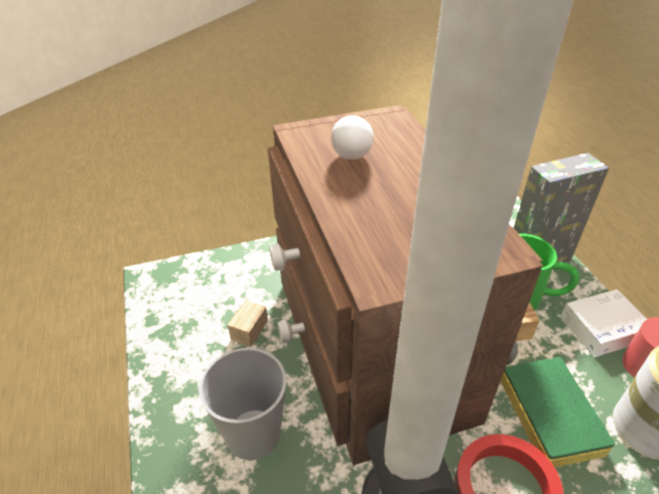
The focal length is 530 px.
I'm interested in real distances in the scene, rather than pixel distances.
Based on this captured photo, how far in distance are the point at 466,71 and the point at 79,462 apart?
1395 millimetres

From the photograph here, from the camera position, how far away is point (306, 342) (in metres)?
0.615

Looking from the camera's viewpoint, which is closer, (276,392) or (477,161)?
(477,161)

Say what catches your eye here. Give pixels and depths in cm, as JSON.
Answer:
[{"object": "ball", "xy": [351, 138], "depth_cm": 51.0}, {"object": "box", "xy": [560, 201], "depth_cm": 67.9}, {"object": "sponge", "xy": [556, 412], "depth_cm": 56.8}]

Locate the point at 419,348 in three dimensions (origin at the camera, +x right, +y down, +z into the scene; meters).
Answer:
(0.054, 0.061, 0.314)

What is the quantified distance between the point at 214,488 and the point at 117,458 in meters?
0.889

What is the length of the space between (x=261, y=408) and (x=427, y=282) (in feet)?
1.245

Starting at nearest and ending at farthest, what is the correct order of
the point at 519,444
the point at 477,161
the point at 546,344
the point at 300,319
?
the point at 477,161, the point at 519,444, the point at 300,319, the point at 546,344

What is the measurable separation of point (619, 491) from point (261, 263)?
1.700 ft

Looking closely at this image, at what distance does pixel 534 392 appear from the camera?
0.586m

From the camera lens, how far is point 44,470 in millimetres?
1265

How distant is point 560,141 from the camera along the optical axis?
92.91 inches

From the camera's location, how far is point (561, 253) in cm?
75.8

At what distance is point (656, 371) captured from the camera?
1.670ft

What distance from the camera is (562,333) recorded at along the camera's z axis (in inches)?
26.79

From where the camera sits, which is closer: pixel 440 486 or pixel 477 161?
pixel 477 161

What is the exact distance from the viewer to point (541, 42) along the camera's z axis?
0.617 feet

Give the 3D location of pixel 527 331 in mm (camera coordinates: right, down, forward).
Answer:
(250, 107, 663)
